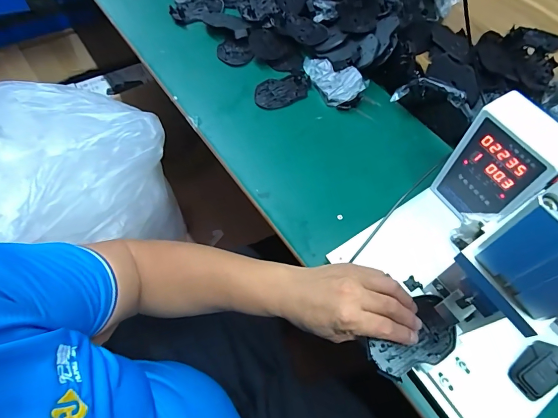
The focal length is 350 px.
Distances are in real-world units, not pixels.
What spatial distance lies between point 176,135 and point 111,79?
0.915ft

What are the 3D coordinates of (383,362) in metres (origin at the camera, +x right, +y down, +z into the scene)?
(0.117, 0.171, 0.383)

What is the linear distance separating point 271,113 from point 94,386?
0.50 m

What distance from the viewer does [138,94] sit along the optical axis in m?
1.23

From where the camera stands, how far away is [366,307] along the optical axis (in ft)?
1.22

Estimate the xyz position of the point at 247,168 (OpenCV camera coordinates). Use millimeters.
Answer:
(-51, -69, 602)

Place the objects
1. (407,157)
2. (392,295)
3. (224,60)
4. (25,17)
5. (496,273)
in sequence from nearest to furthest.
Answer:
(496,273) < (392,295) < (407,157) < (224,60) < (25,17)

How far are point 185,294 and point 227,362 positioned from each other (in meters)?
0.18

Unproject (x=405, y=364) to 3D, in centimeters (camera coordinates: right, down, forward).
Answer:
(14.3, 17.4, 38.2)

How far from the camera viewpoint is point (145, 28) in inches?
30.10

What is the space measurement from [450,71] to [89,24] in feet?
3.57

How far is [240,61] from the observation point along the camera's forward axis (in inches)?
28.88

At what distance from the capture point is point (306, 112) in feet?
2.16

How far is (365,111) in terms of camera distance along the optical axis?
0.65 meters

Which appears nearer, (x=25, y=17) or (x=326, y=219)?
(x=326, y=219)

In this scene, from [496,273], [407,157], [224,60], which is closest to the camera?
[496,273]

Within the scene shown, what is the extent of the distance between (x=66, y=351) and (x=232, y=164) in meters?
0.38

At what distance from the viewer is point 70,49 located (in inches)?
50.54

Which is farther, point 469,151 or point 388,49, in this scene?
point 388,49

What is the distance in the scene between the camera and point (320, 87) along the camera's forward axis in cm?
67.1

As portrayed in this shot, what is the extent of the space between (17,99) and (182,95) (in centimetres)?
41.8

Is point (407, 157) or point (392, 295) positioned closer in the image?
point (392, 295)

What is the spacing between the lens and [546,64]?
656 millimetres
